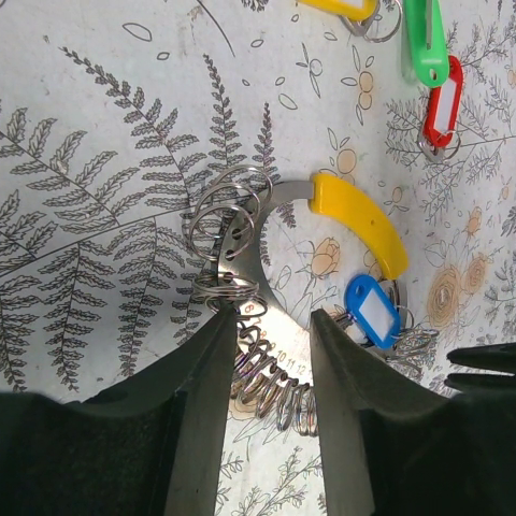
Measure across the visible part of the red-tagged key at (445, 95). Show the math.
Actual size ~ 4.9 cm
Edge pixels: (435, 146), (453, 56)
Apparent size = sqrt((453 - 435)**2 + (146 - 56)**2) = 92 px
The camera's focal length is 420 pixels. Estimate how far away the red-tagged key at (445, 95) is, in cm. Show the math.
Depth = focal length * actual size / apparent size = 420 * 4.9 / 92 = 22.4 cm
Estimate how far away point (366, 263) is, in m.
0.206
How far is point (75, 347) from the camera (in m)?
0.124
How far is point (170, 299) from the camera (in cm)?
14.2
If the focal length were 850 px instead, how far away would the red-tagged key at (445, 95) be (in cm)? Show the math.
Depth = focal length * actual size / apparent size = 850 * 4.9 / 92 = 45.3 cm
